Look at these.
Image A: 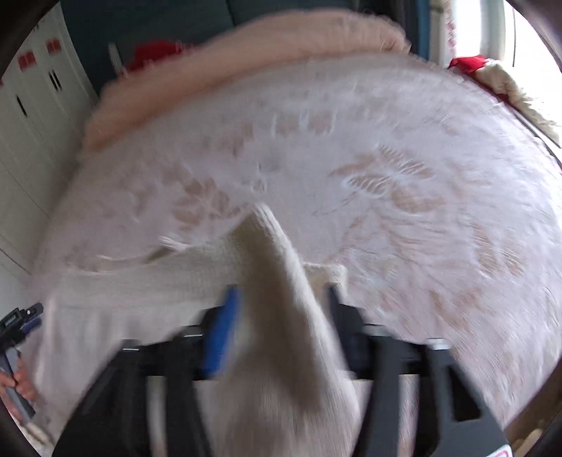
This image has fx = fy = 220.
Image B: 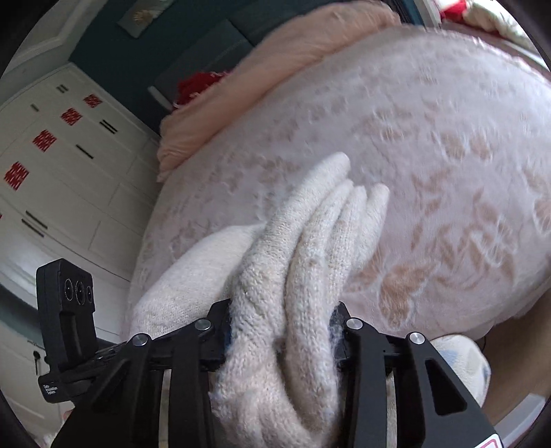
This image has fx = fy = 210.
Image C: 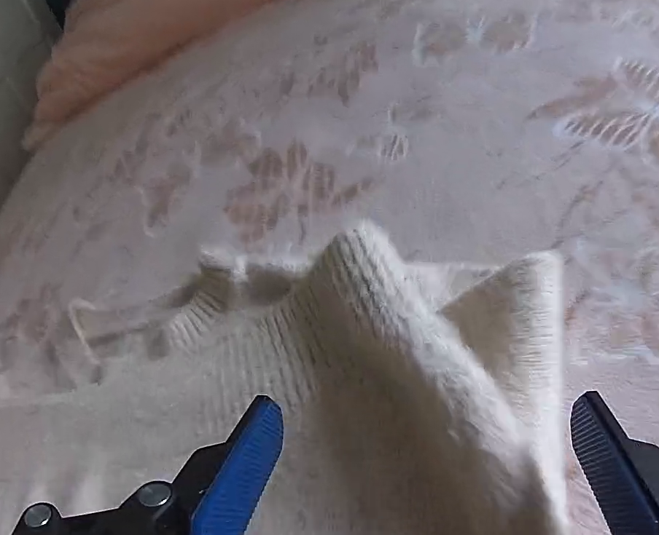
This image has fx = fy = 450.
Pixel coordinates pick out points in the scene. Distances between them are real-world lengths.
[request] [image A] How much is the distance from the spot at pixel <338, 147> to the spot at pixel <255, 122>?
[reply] About 19.0 centimetres
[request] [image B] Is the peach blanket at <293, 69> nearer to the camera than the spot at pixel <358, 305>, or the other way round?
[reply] The spot at pixel <358, 305>
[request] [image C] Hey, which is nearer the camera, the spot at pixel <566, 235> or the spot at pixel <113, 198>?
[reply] The spot at pixel <566, 235>
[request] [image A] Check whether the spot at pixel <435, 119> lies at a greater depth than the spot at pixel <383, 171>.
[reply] Yes
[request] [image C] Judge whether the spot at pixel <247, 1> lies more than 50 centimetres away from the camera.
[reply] Yes
